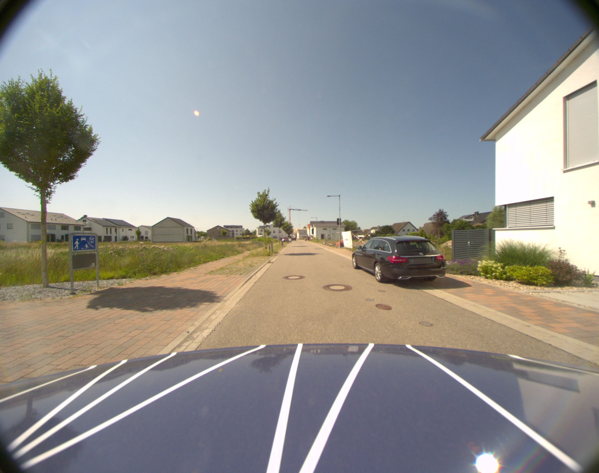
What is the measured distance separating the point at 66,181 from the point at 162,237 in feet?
282

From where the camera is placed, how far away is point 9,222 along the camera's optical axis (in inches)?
2071

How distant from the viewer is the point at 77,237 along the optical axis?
64545 millimetres

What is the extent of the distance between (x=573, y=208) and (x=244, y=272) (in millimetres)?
11511

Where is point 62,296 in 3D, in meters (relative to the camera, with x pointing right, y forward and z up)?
(-6.49, 5.72, -1.56)

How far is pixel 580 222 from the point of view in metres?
6.08

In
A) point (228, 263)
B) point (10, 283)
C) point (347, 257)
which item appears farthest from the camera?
point (347, 257)

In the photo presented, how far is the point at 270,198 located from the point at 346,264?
990cm

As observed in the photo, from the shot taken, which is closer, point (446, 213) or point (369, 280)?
point (369, 280)

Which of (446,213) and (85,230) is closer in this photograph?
(446,213)

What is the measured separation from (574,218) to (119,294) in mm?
13385

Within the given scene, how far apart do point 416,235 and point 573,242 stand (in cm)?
5899

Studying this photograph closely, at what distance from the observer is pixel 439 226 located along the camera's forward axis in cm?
5003

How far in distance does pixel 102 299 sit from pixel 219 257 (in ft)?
29.9

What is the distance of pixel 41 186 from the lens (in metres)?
5.75

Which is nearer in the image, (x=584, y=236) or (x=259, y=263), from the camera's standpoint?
(x=584, y=236)

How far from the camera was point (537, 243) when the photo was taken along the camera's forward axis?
7186 mm

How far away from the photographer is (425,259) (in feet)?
18.8

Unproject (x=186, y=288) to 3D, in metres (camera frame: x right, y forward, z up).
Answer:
(-3.68, 6.78, -1.61)

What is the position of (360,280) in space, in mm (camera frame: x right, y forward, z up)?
(2160, 7572, -1518)

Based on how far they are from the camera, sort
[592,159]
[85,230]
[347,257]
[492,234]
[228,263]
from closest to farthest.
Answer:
[592,159] < [492,234] < [228,263] < [347,257] < [85,230]

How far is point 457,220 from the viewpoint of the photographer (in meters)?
44.9

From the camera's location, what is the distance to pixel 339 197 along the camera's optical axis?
999 inches
